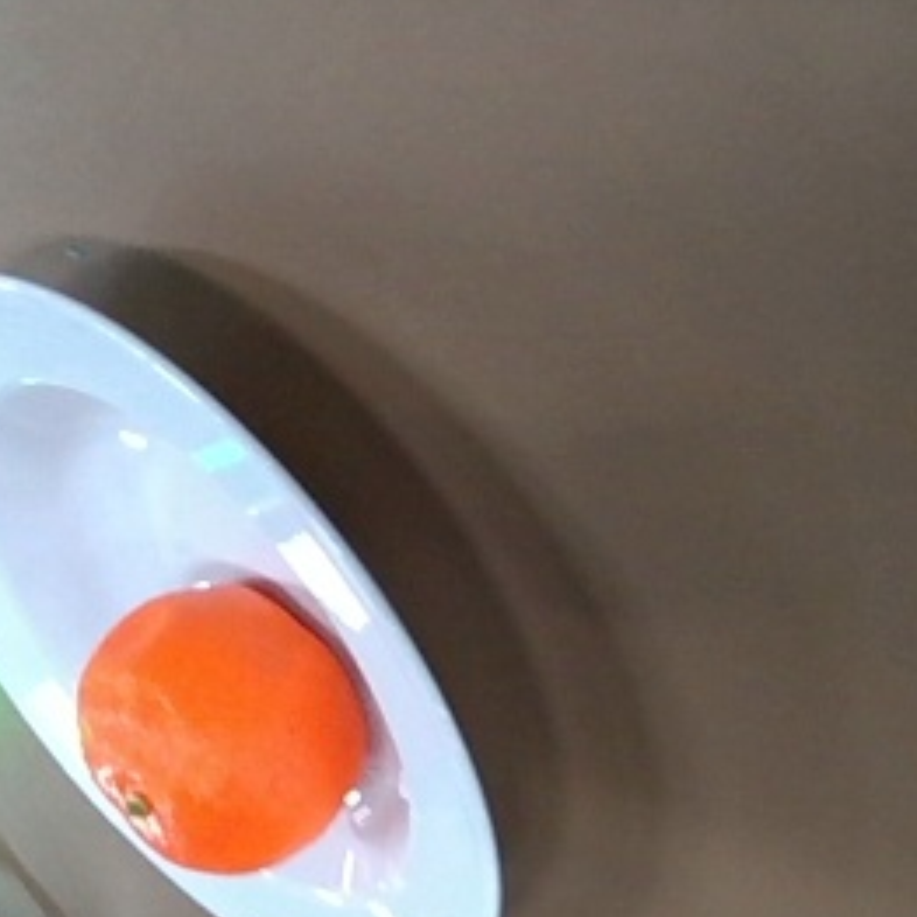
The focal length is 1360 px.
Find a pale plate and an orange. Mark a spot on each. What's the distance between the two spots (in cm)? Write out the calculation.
Pale plate: at (75, 481), depth ≈ 36.1 cm
Orange: at (222, 719), depth ≈ 31.4 cm
Gap across the image ≈ 7.6 cm
Depth gap = 36.1 − 31.4 = 4.7 cm
Total distance = √(gap across the image² + depth gap²) = √(7.6² + 4.7²) = 8.9 cm
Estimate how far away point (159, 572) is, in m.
0.370
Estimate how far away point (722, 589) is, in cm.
24.7
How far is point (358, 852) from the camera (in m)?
0.358
